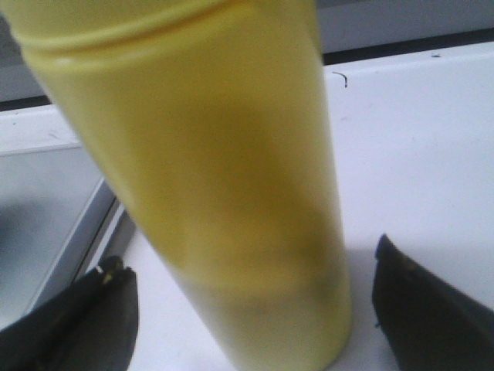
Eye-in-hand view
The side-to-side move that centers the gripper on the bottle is 12 mm to the left.
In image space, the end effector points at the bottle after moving up.
